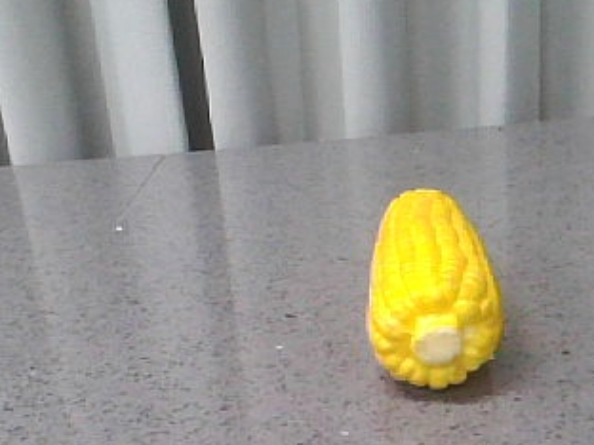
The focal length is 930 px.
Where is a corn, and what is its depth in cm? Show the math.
Pixel: (435, 290)
Opposite edges: (370, 289), (499, 289)
Apparent size = 499 - 370 = 129 px
True size ≈ 4.9 cm
Distance from the camera = focal length × true size / apparent size = 930 × 4.9 / 129 = 35.3 cm
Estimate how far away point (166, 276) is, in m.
0.502
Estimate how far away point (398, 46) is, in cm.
74.1
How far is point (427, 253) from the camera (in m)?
0.360
